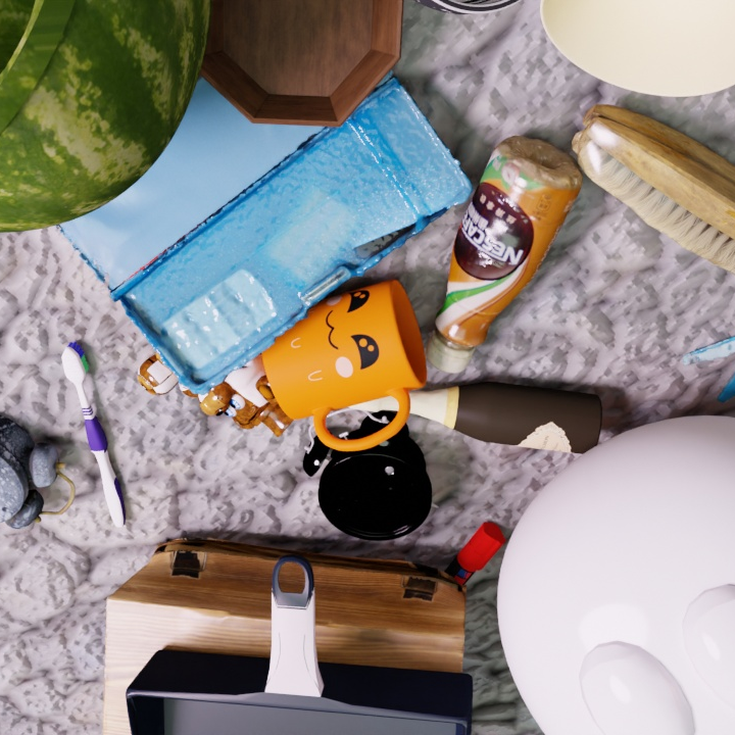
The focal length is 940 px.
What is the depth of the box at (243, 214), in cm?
59.3
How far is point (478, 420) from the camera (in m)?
0.672
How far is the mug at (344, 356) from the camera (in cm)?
65.0
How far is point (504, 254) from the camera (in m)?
0.593
